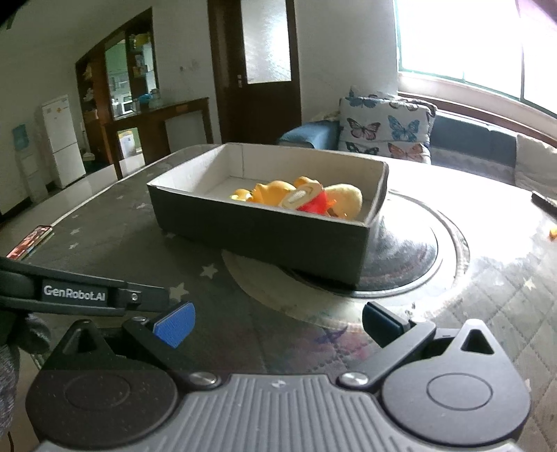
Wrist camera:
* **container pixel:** x=264, y=226
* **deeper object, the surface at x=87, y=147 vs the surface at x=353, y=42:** the surface at x=87, y=147
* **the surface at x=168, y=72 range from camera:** 221 cm
